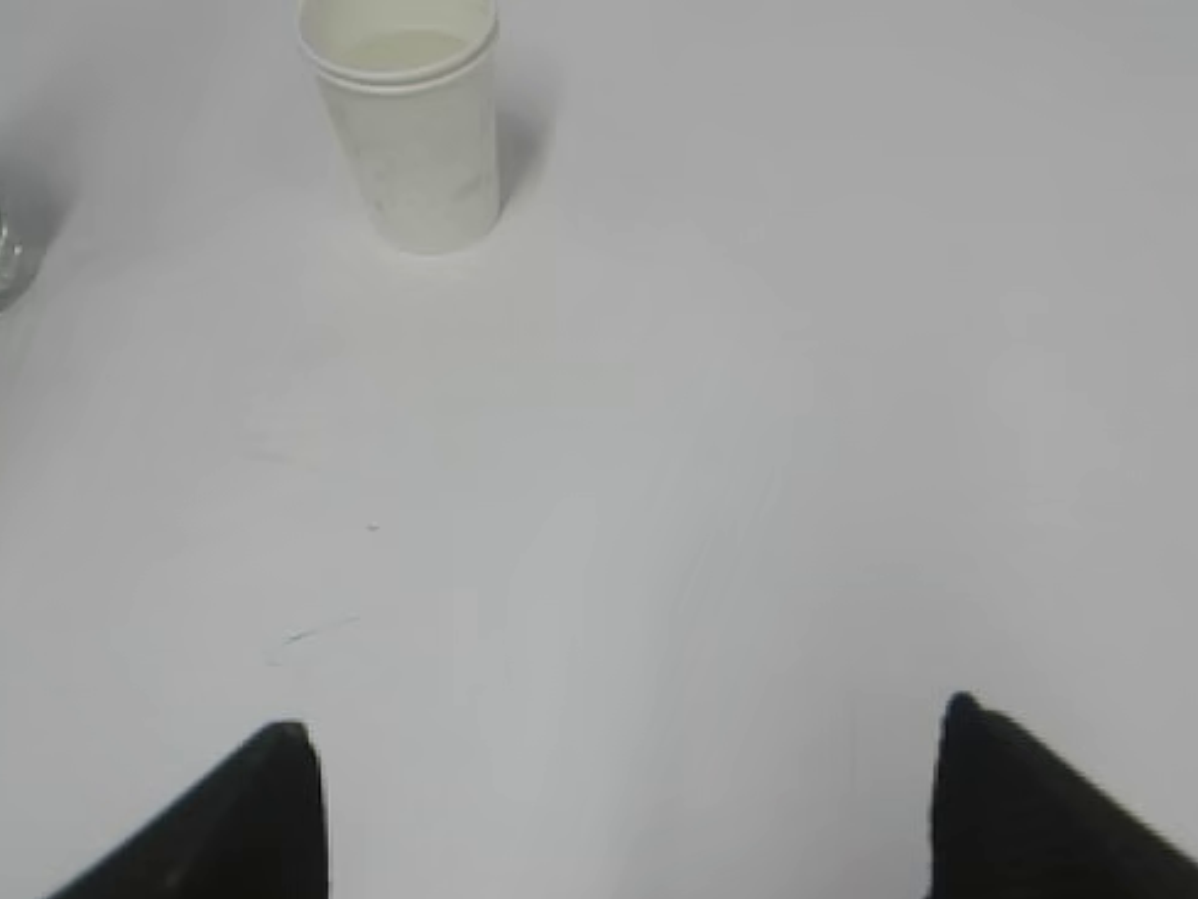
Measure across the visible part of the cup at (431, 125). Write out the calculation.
Physical span ≈ 5.9 cm
Edge pixels: (333, 127), (495, 125)
Span in the image = √((495 - 333)² + (127 - 125)²) = 162 px
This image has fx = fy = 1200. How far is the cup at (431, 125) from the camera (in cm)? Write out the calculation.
Distance from the camera = focal length · physical span / span in the image = 1200 · 5.9 / 162 = 43.7 cm
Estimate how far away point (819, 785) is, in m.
0.354
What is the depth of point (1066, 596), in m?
0.391
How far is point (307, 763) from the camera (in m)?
0.114
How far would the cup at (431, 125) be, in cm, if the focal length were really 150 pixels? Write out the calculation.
Distance from the camera = focal length · physical span / span in the image = 150 · 5.9 / 162 = 5.5 cm
